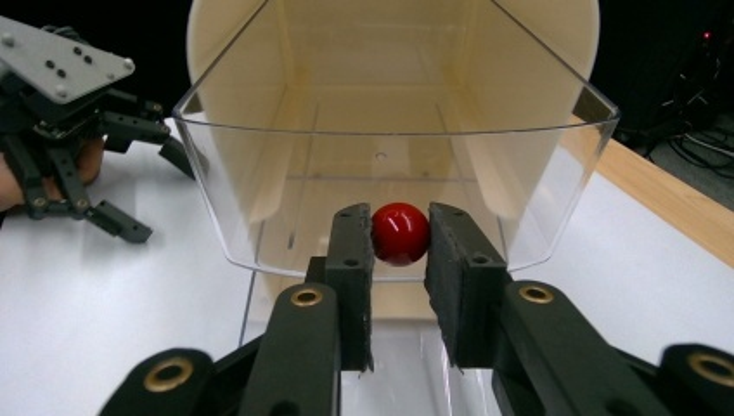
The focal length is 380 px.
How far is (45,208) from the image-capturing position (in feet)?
0.81

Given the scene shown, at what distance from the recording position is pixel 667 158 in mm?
1539

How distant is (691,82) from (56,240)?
1.99 m

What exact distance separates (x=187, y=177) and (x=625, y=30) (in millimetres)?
1606

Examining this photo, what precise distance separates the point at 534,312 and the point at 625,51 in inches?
67.47

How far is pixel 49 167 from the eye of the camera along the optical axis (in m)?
0.27

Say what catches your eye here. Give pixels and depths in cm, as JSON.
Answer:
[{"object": "glossy red round knob", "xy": [400, 233], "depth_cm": 9.7}]

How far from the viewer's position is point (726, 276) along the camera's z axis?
0.895 feet

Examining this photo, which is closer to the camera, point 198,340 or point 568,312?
point 568,312

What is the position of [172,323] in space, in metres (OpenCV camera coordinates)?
(-0.126, 0.075, 0.245)

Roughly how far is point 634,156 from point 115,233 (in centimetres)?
50.1

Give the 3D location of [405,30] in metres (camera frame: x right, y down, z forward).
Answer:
(0.034, -0.152, 0.318)

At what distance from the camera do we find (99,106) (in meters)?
0.29

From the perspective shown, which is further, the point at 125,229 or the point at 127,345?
the point at 125,229

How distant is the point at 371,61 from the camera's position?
1.090 ft

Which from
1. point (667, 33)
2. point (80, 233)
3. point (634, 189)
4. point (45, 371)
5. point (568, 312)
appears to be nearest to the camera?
point (568, 312)

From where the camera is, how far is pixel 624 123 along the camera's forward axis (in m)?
1.49

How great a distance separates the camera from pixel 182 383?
52 millimetres
